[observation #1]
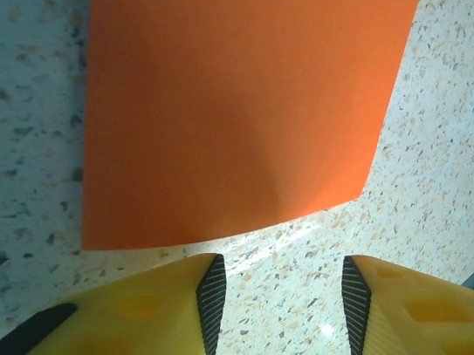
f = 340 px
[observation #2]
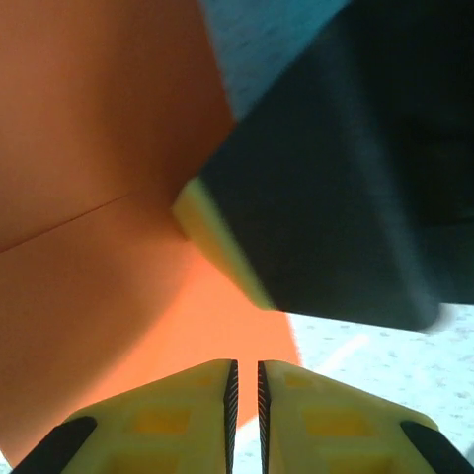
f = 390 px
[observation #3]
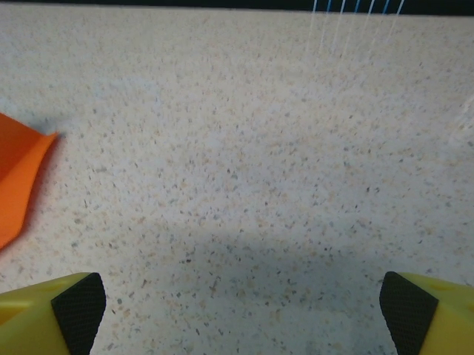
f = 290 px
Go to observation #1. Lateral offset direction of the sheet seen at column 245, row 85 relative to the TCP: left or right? left
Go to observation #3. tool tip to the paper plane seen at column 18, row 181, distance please roughly 20.1cm
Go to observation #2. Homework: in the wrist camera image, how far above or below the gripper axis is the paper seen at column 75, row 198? 3.6cm up
